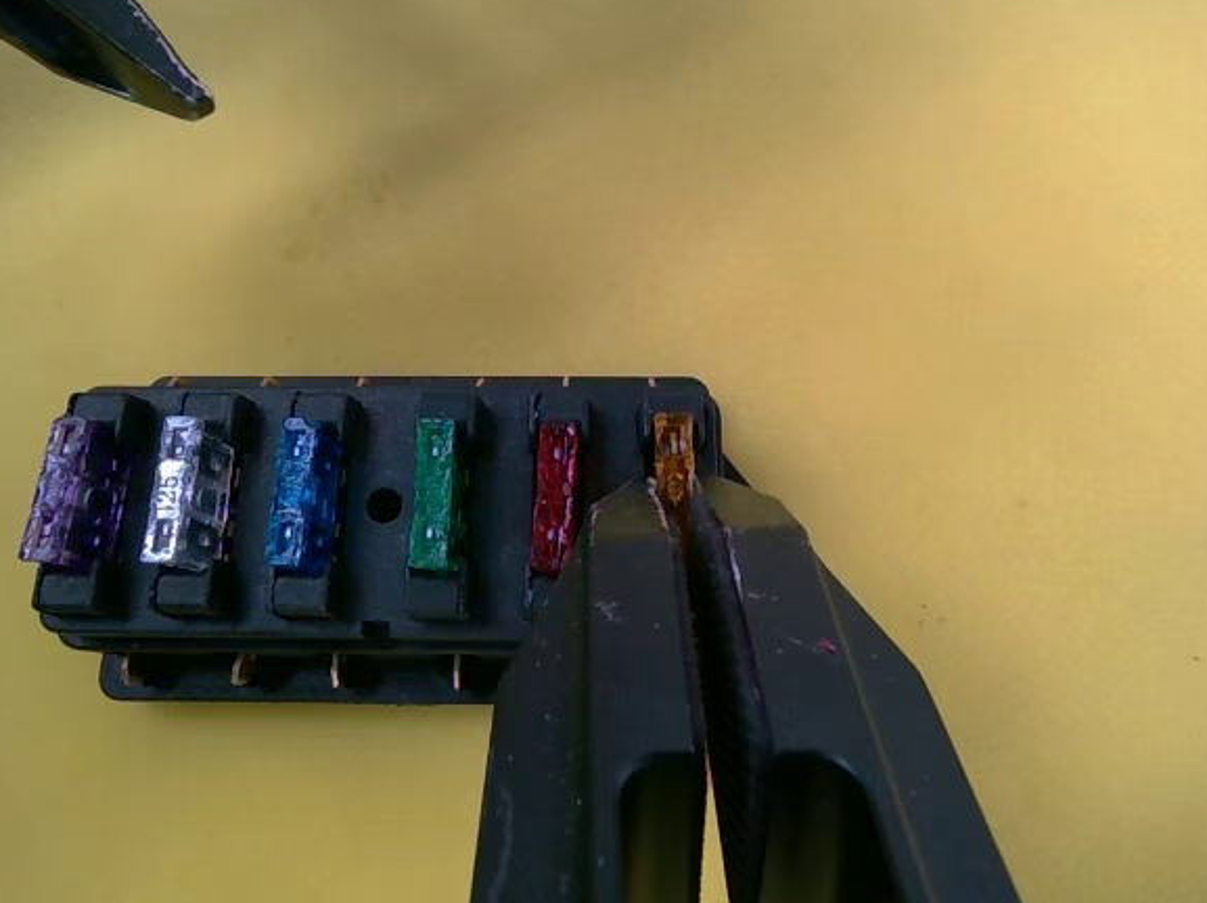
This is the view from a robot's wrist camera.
Please report the distance between the lens and the small orange fuse near (672, 452).
=> approx. 11.1 centimetres
how far apart the red fuse near (553, 496) and the small orange fuse near (672, 452)
=> approx. 2.0 centimetres
how long is the thing, the purple fuse near (76, 492)
=> approx. 2.2 centimetres
